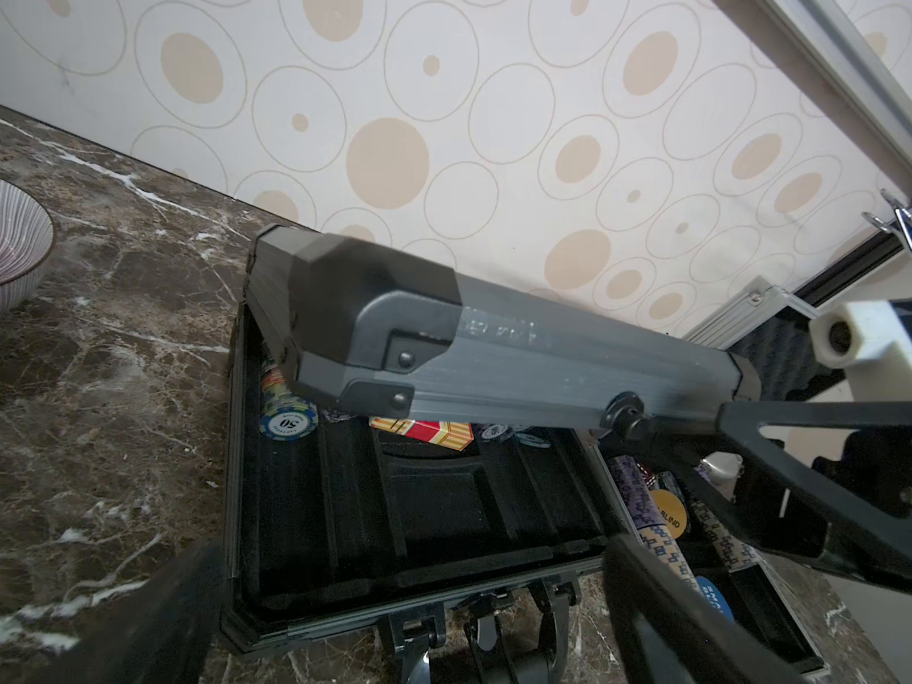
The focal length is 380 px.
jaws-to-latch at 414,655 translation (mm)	2 to the right, then 150 down, then 52 forward
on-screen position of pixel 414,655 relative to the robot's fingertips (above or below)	below
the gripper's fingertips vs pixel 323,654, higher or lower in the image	higher
